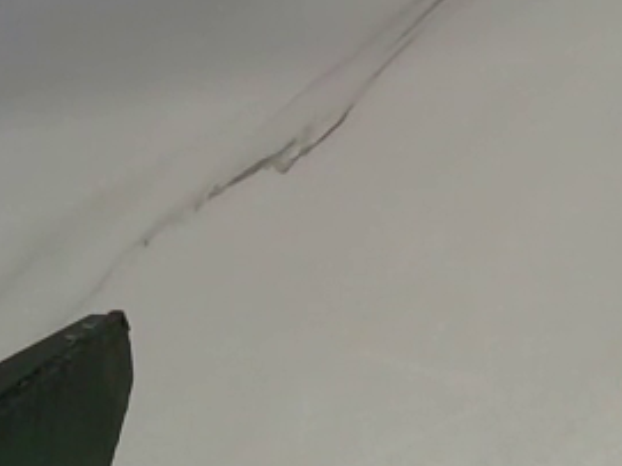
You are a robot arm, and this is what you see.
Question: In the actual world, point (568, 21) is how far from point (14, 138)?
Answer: about 7.3 inches

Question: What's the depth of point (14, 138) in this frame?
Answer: about 11.4 inches

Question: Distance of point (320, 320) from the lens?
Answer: about 11.6 inches

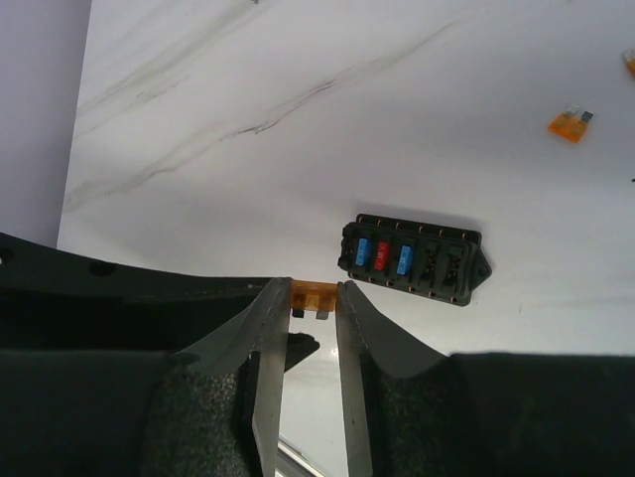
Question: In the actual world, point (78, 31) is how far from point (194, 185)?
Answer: about 14.7 inches

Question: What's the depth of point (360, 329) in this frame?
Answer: about 3.7 inches

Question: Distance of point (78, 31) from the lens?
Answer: about 23.0 inches

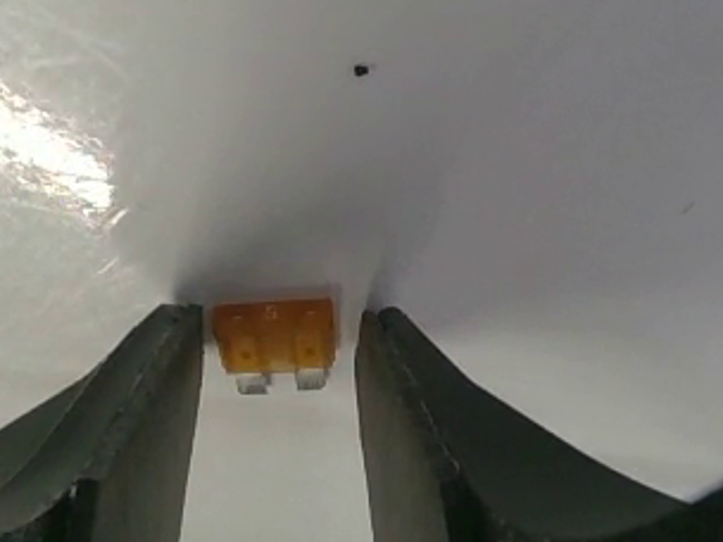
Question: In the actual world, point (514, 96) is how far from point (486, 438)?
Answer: about 2.2 inches

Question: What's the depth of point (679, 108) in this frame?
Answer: about 5.2 inches

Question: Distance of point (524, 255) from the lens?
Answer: about 5.7 inches

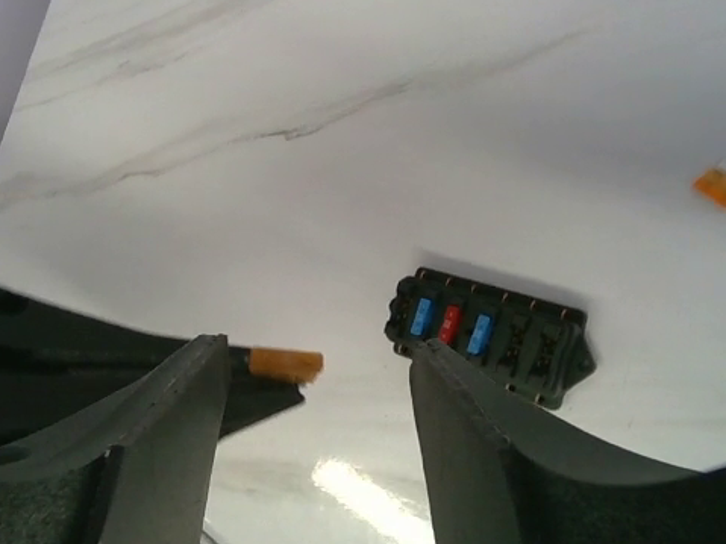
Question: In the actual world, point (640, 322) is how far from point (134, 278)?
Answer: about 14.6 inches

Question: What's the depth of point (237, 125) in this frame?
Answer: about 17.4 inches

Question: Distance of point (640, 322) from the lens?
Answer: about 11.5 inches

